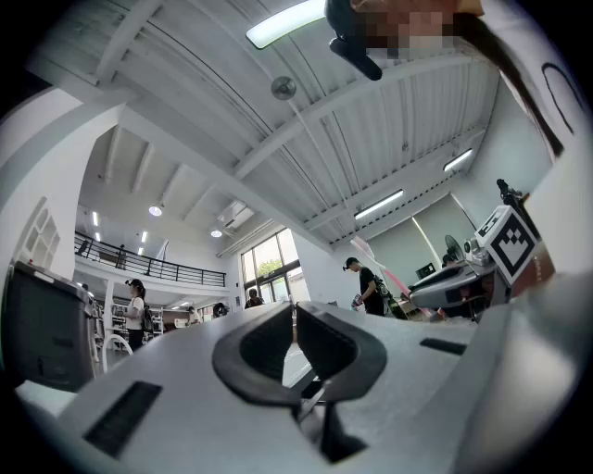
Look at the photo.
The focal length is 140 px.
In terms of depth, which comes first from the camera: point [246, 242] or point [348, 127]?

point [348, 127]

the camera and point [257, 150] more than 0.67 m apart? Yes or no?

yes

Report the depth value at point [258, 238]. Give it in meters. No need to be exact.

about 7.0 m

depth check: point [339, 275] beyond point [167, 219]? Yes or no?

no

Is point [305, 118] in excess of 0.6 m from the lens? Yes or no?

yes

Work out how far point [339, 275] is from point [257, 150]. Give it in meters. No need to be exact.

about 4.3 m

